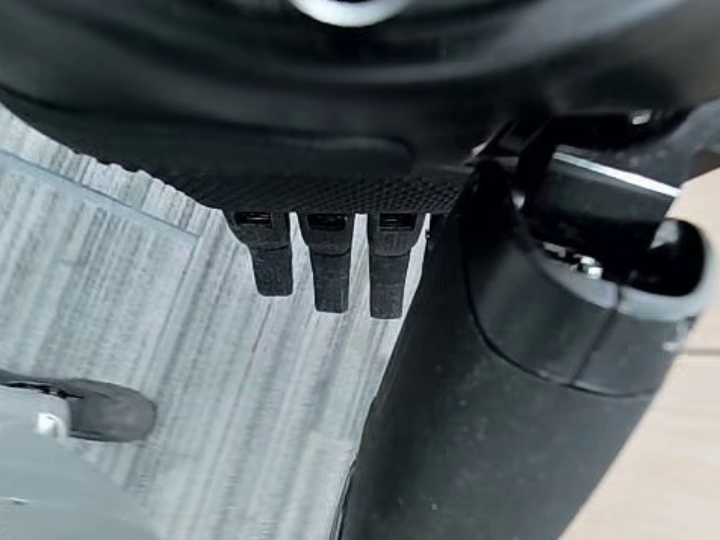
[INFO] closer to viewer the spot at [59, 318] vs the spot at [270, 319]: the spot at [59, 318]
[INFO] range offset the spot at [62, 525] behind the spot at [397, 460]: 0.14 metres
[INFO] farther item, the spot at [442, 244] vs the spot at [204, 276]: the spot at [204, 276]
[INFO] Euclidean distance the spot at [62, 525] to the spot at [270, 319]: 0.44 metres
[INFO] the spot at [204, 276] to the spot at [59, 318] straight line: 0.17 metres
[INFO] camera-to-spot at [434, 82] distance: 0.05 metres
